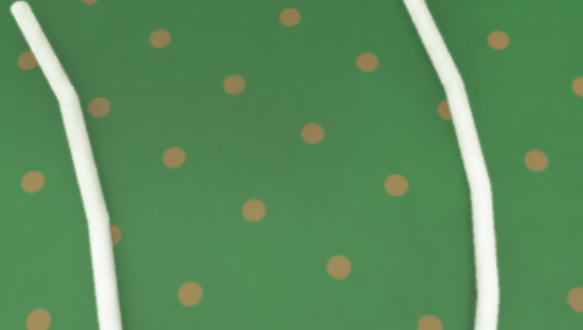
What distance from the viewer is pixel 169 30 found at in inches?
8.20

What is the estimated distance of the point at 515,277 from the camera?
0.18 metres

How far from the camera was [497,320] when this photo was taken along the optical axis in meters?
0.17

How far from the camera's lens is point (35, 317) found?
0.18m

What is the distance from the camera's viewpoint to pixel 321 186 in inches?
7.44

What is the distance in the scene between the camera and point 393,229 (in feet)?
0.60

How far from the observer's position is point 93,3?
21.3cm

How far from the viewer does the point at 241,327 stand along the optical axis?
17.7cm

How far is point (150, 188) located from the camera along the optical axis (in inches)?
7.53
